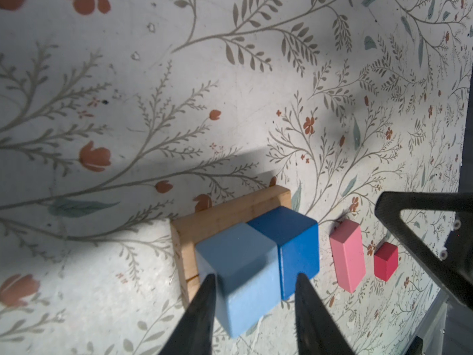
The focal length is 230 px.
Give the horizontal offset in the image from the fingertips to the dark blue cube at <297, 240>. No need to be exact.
2 centimetres right
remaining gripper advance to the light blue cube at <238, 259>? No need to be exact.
1 centimetre
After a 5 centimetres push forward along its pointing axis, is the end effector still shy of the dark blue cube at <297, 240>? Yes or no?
no
